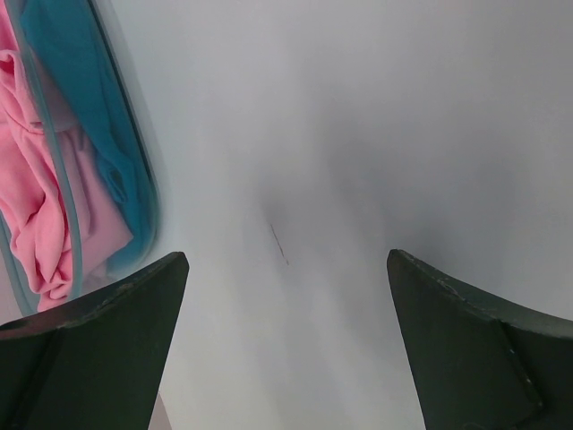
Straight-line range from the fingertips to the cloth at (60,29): 263 mm.
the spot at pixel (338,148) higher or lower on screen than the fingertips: Higher.
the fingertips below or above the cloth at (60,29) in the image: Below.
